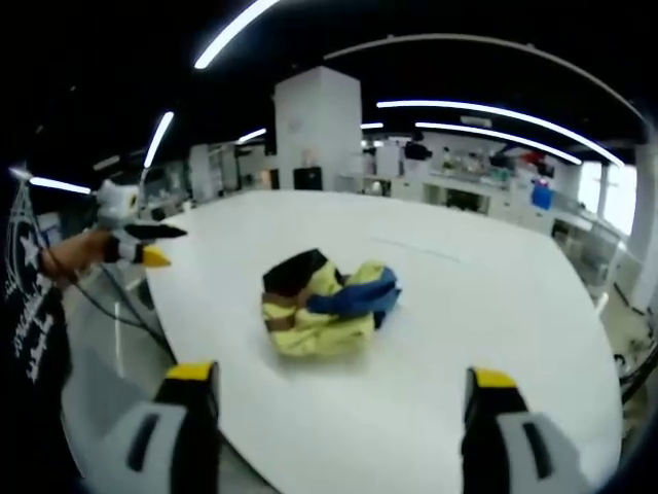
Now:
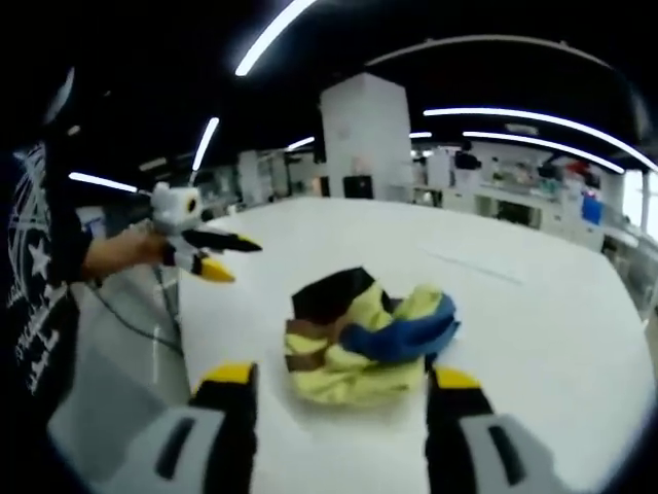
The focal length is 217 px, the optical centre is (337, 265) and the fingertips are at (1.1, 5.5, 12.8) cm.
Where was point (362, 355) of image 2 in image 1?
[324, 314]
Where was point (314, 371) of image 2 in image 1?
[288, 330]
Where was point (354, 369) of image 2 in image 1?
[319, 325]
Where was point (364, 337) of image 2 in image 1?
[324, 302]
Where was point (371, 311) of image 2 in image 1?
[327, 283]
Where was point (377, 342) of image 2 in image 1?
[334, 303]
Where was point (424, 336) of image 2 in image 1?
[370, 295]
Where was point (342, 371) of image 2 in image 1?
[310, 327]
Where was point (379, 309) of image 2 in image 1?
[334, 282]
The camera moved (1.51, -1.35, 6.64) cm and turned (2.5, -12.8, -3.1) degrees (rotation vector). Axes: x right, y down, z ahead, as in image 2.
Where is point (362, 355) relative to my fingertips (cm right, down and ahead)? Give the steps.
Same point in image 1: (324, 314)
Lens distortion: too large to triangulate
Depth by eye ≈ 19.7 cm
Right of the camera ≈ 2.4 cm
Down from the camera ≈ 8.8 cm
Offset = (right, down, depth) - fingertips = (2.4, 8.8, 19.7) - (1.1, 5.5, 12.8) = (1.3, 3.3, 6.9) cm
Would closing now pinch that exact spot? no
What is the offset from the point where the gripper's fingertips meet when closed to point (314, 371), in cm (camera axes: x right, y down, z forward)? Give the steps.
Same point in image 1: (288, 330)
Lens distortion: too large to triangulate
Depth by eye ≈ 19.7 cm
Right of the camera ≈ -2.3 cm
Down from the camera ≈ 10.5 cm
Offset = (right, down, depth) - fingertips = (-2.3, 10.5, 19.7) - (1.1, 5.5, 12.8) = (-3.4, 5.0, 6.9) cm
Would closing now pinch that exact spot? no
